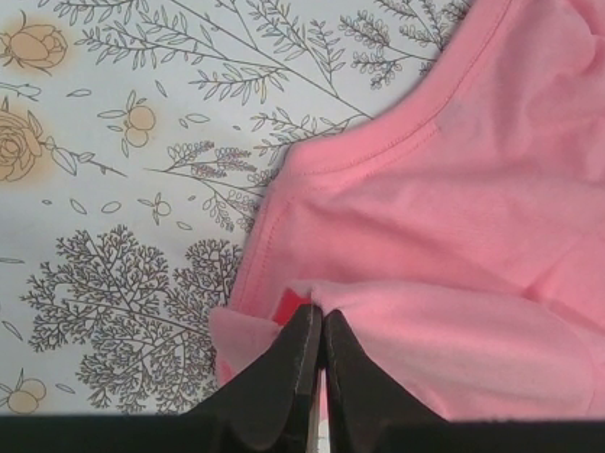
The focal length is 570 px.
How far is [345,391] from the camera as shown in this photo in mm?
87

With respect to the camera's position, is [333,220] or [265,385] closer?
[265,385]

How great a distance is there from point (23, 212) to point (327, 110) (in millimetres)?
130

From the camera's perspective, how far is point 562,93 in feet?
0.90

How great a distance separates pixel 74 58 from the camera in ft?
0.73

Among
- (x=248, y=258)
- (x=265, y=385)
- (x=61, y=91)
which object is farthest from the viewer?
(x=248, y=258)

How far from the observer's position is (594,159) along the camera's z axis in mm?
281

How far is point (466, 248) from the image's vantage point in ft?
0.87

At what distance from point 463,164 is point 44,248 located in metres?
0.18

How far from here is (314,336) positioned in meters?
0.12

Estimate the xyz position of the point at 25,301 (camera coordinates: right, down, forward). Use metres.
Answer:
(-0.106, 0.029, 0.220)

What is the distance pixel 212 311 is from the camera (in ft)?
0.77

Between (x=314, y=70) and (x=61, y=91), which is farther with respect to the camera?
(x=314, y=70)

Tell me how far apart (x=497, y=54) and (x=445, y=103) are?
0.120 ft

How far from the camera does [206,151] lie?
0.779ft

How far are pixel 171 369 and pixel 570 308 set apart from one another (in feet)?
0.67

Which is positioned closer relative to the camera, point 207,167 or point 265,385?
point 265,385

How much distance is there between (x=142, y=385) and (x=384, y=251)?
0.12 metres

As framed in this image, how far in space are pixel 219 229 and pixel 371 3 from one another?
121mm

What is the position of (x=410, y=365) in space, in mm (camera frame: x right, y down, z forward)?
(49, 63, 253)

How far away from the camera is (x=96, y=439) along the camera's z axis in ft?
0.11

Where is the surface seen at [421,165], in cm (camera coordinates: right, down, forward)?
(5.5, -2.8, 25.9)

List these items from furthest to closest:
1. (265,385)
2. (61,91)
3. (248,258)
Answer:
(248,258) > (61,91) > (265,385)
